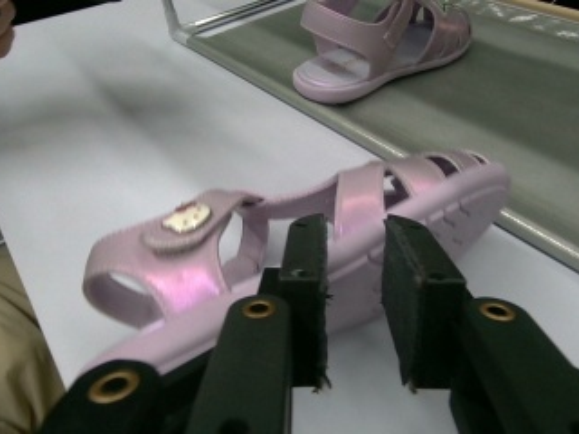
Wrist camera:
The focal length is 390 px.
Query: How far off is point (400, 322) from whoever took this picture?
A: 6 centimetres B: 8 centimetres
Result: B
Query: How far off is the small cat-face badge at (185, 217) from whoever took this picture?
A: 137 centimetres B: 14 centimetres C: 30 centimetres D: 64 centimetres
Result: B
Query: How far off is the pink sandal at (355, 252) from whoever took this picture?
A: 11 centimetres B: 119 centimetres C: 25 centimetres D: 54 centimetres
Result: A
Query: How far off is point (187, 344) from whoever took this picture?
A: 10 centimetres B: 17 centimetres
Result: A
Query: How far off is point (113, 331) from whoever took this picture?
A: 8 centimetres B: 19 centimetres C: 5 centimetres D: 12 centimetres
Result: B
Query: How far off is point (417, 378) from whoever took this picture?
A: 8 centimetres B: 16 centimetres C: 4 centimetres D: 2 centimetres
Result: A
